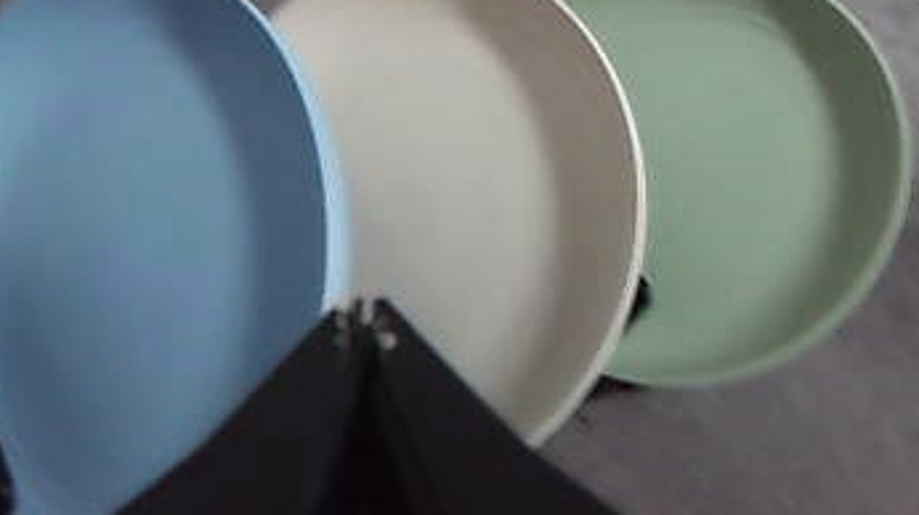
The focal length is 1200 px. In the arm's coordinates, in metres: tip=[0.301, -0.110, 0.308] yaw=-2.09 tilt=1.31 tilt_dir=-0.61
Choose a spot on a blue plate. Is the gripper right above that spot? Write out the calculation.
Blue plate: pixel (120, 187)
Where the gripper would land: below the image
Gap right in the image ≈ -0.024 m
Gap up in the image ≈ 0.215 m
Image right, in the arm's axes = (cos(yaw), sin(yaw)) = (cos(-2.09), sin(-2.09)) = (-0.496, -0.868)
Image up, in the arm's axes = (-sin(yaw), cos(yaw)) = (0.868, -0.496)
Move = gap right * image right + gap up * image up = -0.024 * (-0.496, -0.868) + 0.215 * (0.868, -0.496) = (0.199, -0.086) m
Goal = tip + move = (0.301, -0.110) + (0.199, -0.086) = (0.500, -0.196) m
Distance to move = sqrt(0.199^2 + (-0.086)^2) = 0.217 m
Lined up (within 0.02 m)? 0.217 >= 0.02, so no
